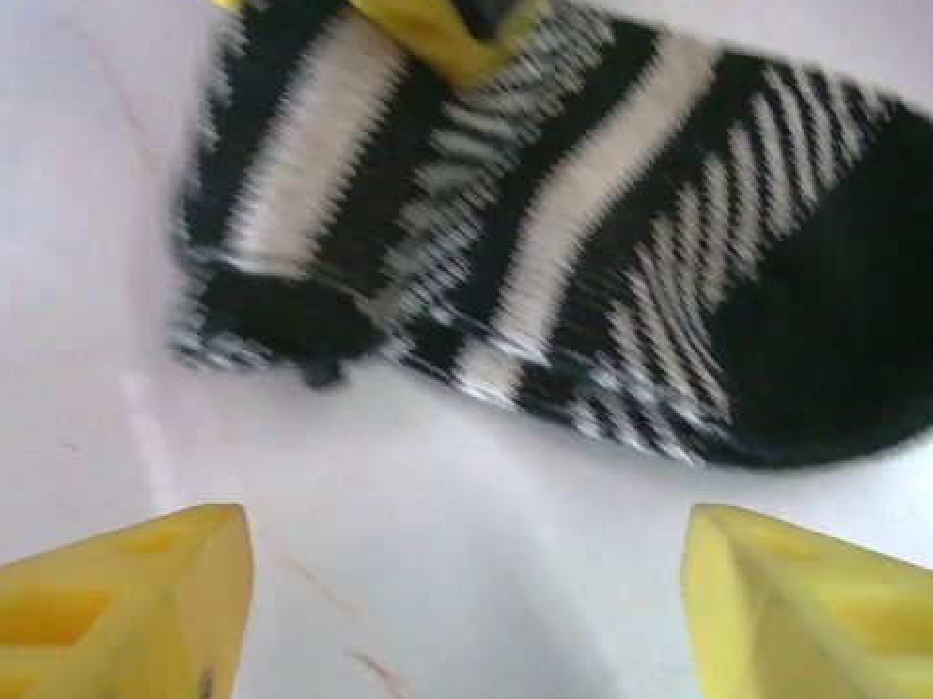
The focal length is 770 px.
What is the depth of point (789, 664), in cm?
6.6
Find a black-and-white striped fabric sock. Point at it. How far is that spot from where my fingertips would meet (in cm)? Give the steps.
Where the fingertips would meet: pixel (469, 546), depth ≈ 9.4 cm
Black-and-white striped fabric sock: pixel (684, 248), depth ≈ 12.8 cm
Ahead = object depth − fingertip depth = 12.8 − 9.4 = 3.4 cm
Right of the fingertips ≈ 3.7 cm
Down from the fingertips ≈ -3.8 cm
Straight-line distance = √(ahead² + right² + down²) = √(3.4² + 3.7² + (-3.8)²) = 6.3 cm
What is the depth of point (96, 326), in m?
0.15
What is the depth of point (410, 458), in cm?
13.7
